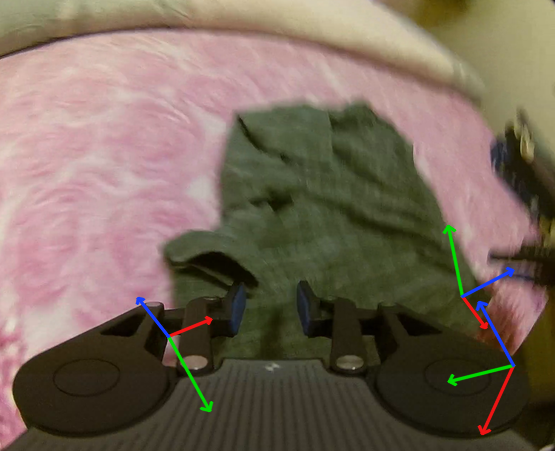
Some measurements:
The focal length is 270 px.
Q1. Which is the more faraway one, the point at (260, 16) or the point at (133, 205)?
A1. the point at (260, 16)

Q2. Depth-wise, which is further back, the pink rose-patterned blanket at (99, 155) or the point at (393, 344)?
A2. the pink rose-patterned blanket at (99, 155)

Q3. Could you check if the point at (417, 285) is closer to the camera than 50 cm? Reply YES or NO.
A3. YES

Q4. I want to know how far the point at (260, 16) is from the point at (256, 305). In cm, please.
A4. about 56.6 cm

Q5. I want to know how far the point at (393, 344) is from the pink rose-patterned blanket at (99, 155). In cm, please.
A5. about 31.1 cm

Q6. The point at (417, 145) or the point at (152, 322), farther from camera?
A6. the point at (417, 145)

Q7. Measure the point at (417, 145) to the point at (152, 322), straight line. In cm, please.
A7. about 51.4 cm

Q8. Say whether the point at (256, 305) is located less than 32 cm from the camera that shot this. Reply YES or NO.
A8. YES

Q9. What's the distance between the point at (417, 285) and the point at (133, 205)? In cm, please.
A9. about 29.9 cm

